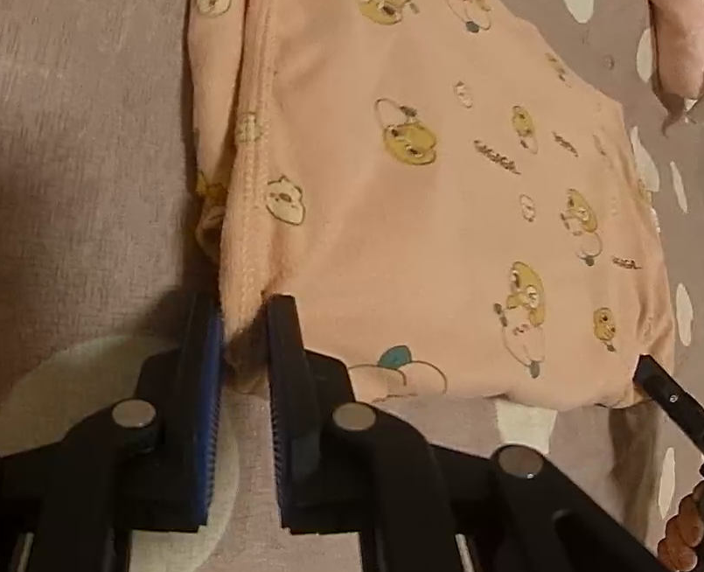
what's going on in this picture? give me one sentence a black gripper has its jaws on either side of the edge of a peach piece of clothing lying on a spotted cloth, with another black tool and part of a hand at the right.
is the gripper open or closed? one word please open
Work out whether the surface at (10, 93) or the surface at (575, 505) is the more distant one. The surface at (10, 93).
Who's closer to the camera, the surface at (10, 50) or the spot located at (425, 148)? The surface at (10, 50).
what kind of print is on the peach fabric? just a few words small cartoon characters
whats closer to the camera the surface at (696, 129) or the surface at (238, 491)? The surface at (238, 491).
